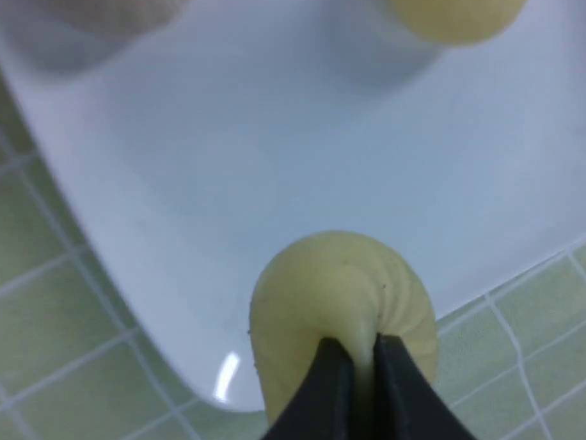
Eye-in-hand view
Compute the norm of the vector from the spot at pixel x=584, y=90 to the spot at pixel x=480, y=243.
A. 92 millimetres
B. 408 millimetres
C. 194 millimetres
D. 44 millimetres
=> A
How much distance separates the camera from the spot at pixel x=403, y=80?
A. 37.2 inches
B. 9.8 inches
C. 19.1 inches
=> B
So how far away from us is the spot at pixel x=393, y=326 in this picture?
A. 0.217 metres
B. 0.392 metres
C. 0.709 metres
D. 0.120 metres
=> D
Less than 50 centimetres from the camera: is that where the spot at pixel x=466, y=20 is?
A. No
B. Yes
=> B
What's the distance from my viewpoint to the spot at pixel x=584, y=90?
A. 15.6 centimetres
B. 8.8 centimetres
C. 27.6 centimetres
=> C
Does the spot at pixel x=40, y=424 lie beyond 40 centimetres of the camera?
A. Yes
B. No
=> B
